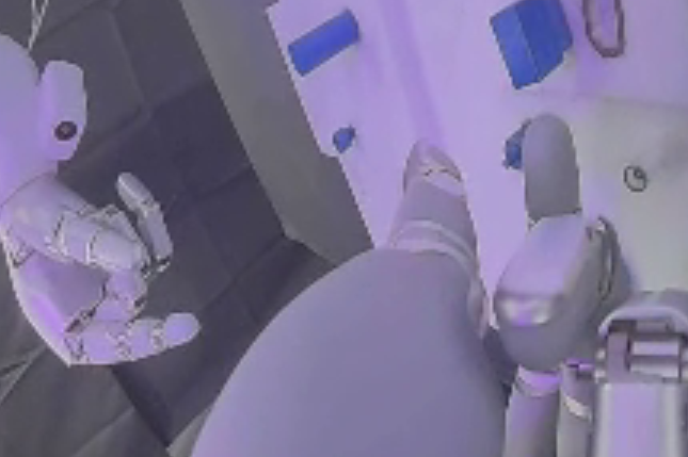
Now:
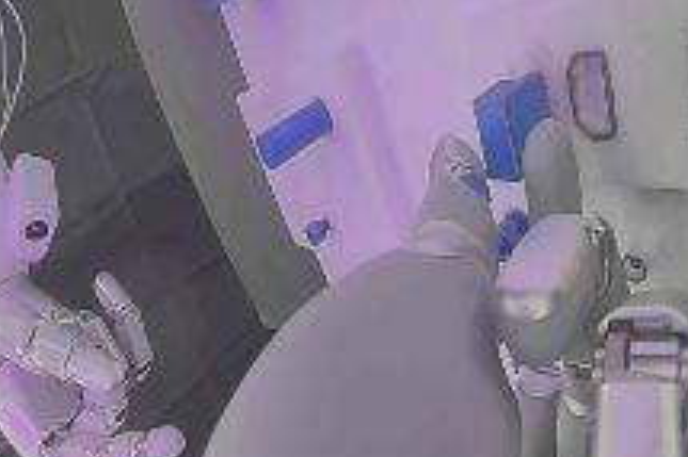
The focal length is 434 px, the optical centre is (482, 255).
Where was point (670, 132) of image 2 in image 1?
[673, 52]
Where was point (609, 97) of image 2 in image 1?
[619, 16]
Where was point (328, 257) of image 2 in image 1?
[352, 165]
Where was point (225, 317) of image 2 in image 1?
[250, 230]
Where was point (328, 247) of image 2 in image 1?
[352, 155]
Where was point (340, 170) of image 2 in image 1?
[367, 78]
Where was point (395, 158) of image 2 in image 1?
[419, 67]
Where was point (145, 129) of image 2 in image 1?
[171, 44]
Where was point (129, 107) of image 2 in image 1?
[155, 22]
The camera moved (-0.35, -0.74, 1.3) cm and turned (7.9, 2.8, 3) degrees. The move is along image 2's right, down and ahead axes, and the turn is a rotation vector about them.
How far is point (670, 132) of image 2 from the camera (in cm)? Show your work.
In image 1: (673, 52)
Lens distortion: too large to triangulate
Estimated depth ≈ 11.5 cm
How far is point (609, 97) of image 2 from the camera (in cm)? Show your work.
In image 1: (619, 16)
Lens distortion: too large to triangulate
Estimated depth ≈ 12.1 cm
